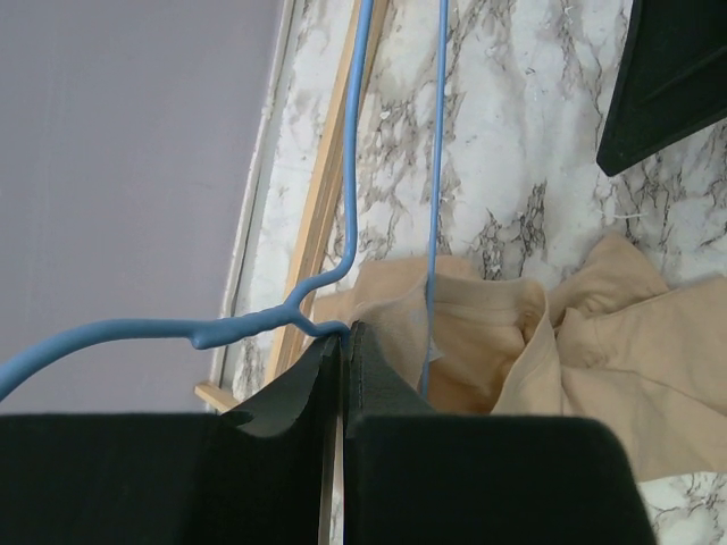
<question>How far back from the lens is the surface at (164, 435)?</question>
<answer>0.032 m</answer>
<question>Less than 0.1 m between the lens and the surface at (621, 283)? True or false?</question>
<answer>false</answer>
